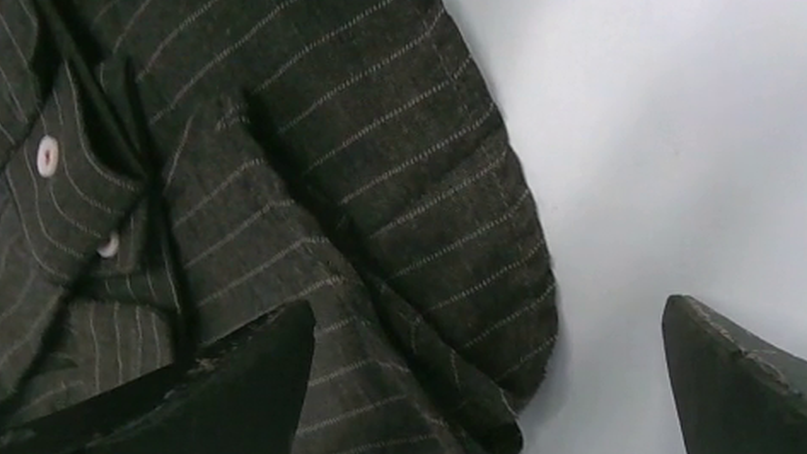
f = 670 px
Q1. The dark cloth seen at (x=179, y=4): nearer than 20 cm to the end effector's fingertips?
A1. Yep

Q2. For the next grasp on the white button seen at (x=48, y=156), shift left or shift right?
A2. The answer is left.

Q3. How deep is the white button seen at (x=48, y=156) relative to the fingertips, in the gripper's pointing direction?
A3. Approximately 5.9 cm.

